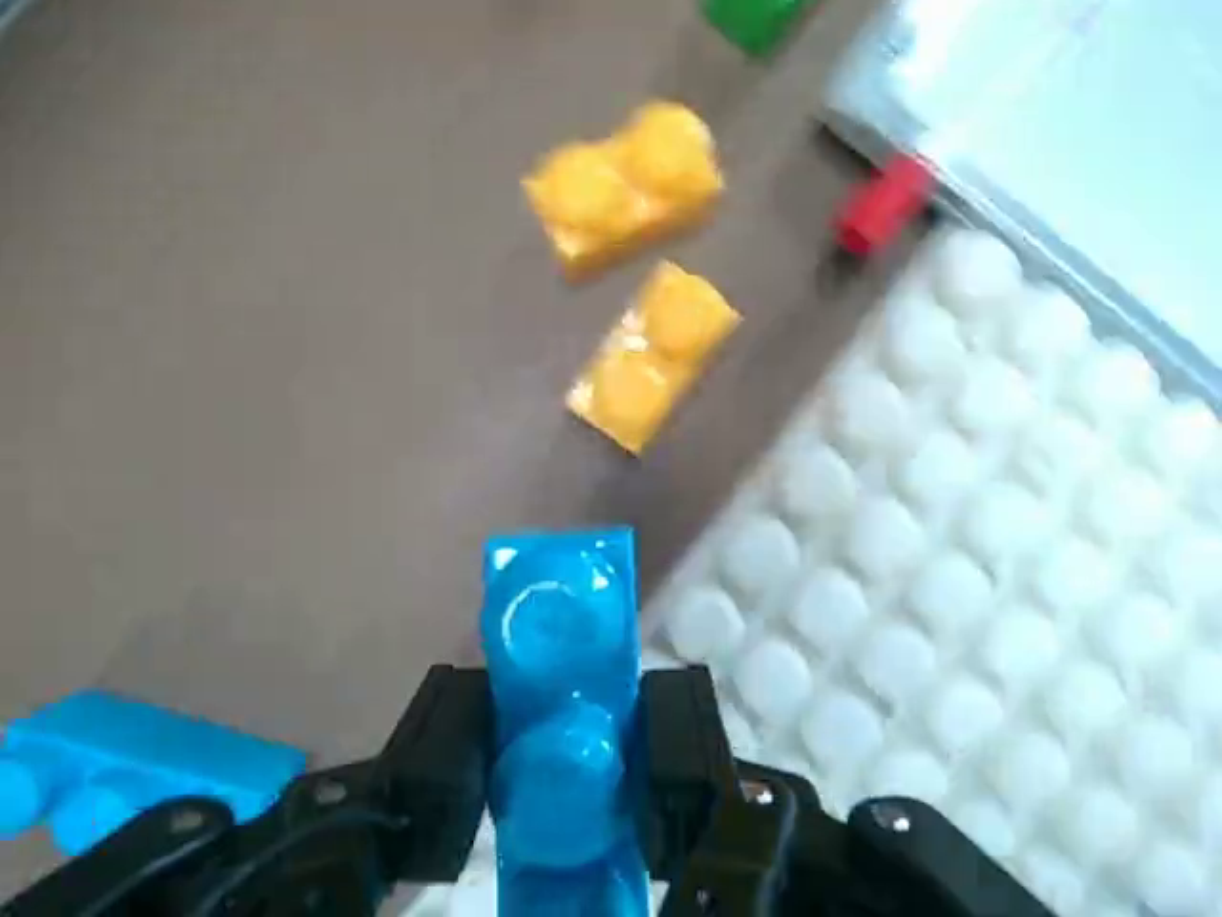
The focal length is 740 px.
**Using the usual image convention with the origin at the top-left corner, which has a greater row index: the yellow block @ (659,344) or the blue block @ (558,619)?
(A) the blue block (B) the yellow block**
A

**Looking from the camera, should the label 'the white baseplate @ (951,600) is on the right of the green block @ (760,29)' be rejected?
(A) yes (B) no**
B

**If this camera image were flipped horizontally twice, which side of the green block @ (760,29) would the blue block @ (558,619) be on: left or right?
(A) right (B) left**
B

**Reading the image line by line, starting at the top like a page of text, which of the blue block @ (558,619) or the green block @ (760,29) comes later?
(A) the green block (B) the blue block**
B

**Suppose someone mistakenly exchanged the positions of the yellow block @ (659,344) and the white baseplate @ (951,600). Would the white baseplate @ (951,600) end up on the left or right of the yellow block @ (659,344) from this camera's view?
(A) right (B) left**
B

